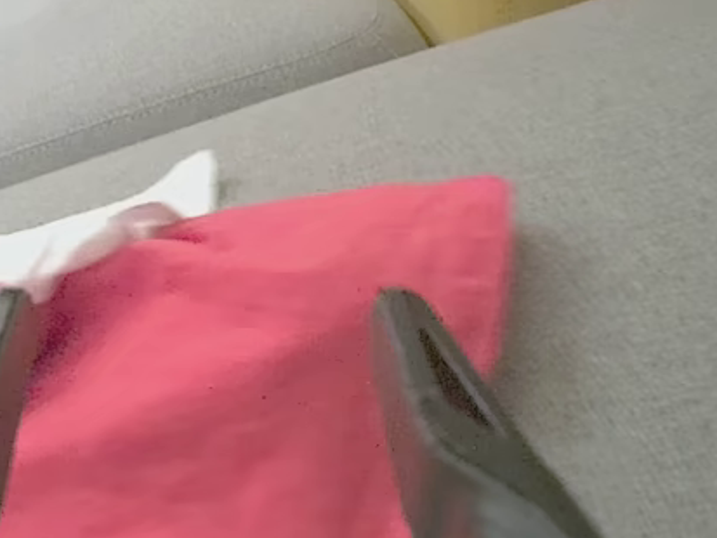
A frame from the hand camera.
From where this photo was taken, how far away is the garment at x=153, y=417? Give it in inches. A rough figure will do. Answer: 9 inches
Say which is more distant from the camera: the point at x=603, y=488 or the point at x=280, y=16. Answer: the point at x=280, y=16
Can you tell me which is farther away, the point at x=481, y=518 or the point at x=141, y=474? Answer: the point at x=141, y=474
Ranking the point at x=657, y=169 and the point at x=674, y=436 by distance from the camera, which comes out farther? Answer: the point at x=657, y=169
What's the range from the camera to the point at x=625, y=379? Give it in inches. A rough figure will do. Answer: 9 inches
